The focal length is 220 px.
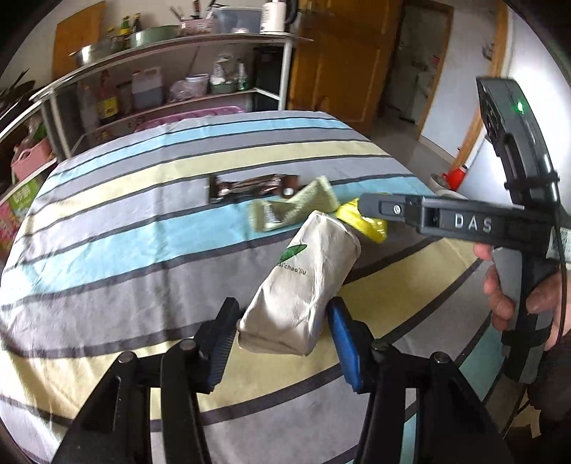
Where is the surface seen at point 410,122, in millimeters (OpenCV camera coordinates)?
(2060, -1977, 2678)

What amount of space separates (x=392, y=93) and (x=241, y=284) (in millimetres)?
3422

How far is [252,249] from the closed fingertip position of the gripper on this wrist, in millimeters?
46

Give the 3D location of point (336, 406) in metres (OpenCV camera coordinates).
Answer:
(0.029, 0.087, 0.093)

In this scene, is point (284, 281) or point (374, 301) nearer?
point (284, 281)

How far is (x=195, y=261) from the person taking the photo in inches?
5.67

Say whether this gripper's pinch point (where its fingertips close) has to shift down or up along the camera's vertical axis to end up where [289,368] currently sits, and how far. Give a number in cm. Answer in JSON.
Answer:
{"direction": "down", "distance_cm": 3.2}

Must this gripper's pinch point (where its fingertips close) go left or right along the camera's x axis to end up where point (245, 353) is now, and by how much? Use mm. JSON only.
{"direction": "left", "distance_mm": 20}

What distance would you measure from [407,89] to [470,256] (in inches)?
144.23

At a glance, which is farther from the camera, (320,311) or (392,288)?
(392,288)

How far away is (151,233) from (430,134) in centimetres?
278.0

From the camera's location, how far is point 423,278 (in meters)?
0.153

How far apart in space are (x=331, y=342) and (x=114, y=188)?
25.9 cm

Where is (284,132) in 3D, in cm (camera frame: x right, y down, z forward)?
(0.3, -17.0, 29.9)

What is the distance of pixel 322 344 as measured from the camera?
4.58 inches

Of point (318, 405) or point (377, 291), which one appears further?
point (377, 291)

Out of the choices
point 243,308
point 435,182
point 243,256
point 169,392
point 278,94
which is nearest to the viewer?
point 169,392

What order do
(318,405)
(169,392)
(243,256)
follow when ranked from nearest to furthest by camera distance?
(169,392), (318,405), (243,256)

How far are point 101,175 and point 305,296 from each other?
0.292 meters

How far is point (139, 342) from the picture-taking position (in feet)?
0.334

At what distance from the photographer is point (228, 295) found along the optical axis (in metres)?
0.131

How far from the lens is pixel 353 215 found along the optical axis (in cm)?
16.4

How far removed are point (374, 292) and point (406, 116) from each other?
3.763 meters

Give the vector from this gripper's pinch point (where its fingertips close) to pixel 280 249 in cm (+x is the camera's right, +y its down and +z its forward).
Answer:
(-0.1, -3.2, 2.8)

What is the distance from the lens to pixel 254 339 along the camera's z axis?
91mm

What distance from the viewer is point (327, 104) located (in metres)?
1.122

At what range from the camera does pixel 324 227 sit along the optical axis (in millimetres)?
124
